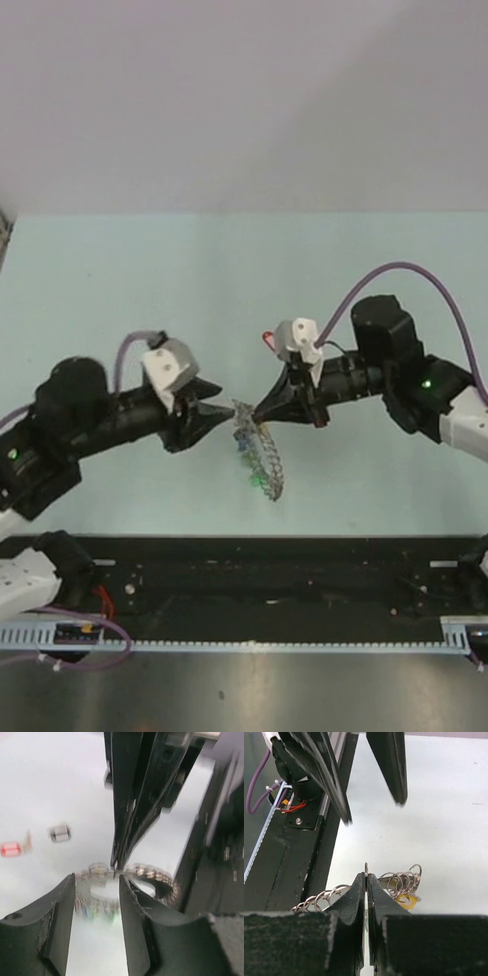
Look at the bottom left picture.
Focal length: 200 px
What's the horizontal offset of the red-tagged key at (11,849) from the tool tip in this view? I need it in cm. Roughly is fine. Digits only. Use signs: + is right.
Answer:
-21
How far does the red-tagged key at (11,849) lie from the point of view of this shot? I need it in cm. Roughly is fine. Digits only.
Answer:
47
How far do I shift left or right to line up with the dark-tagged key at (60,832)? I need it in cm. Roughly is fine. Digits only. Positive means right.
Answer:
-9
